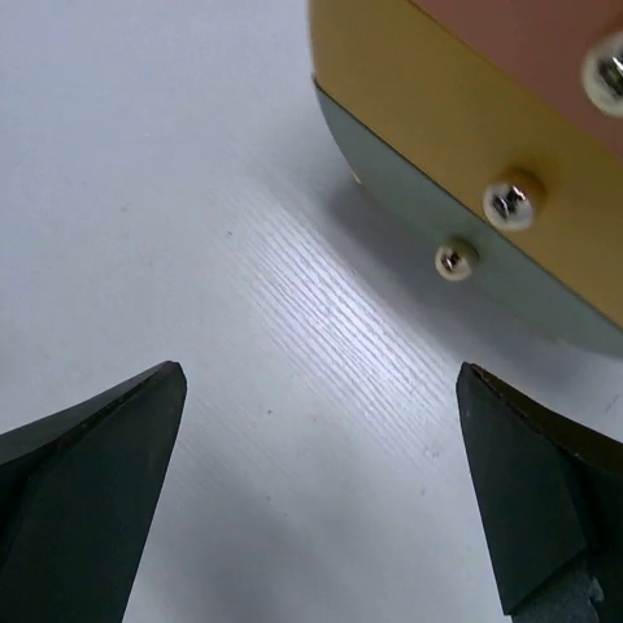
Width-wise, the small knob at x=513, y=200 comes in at 0.8 in.
